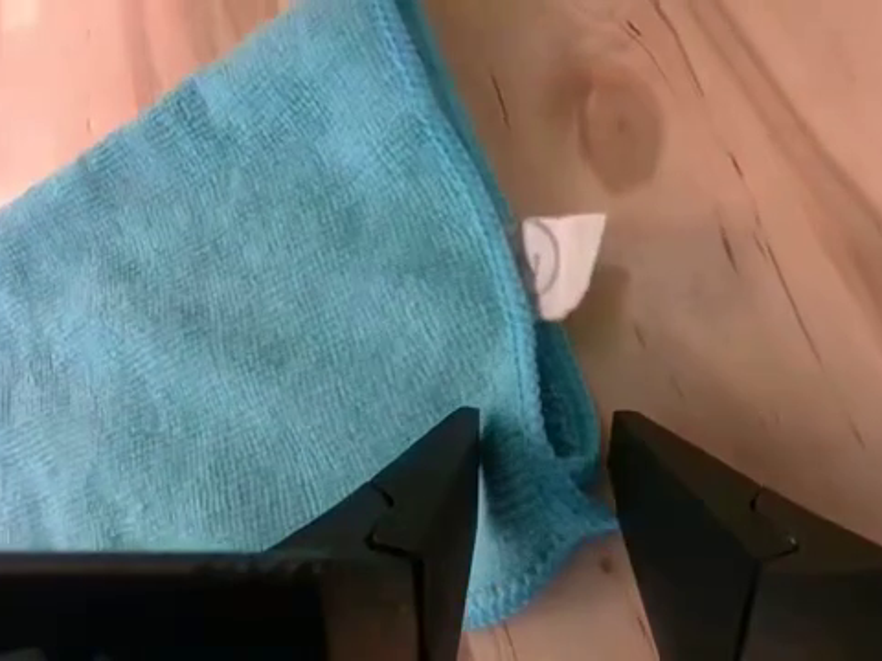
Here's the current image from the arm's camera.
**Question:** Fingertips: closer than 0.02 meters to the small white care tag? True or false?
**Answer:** False.

